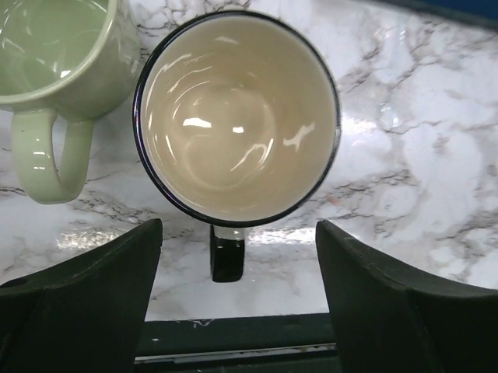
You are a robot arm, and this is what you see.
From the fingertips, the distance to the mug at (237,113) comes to 0.082 m.
